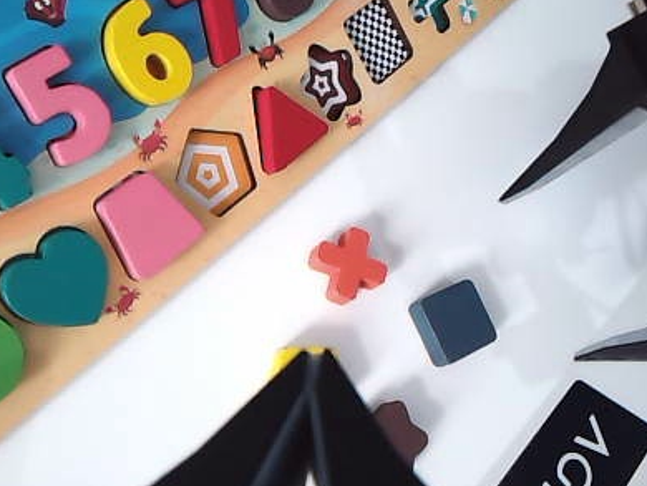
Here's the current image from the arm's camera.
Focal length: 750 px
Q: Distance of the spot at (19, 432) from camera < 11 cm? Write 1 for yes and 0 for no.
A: 0
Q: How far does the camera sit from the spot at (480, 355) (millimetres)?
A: 347 mm.
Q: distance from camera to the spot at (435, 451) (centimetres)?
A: 32.3 cm.
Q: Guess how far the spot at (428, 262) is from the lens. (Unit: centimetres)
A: 35.0 cm.
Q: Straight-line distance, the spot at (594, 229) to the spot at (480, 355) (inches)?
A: 4.3 in.
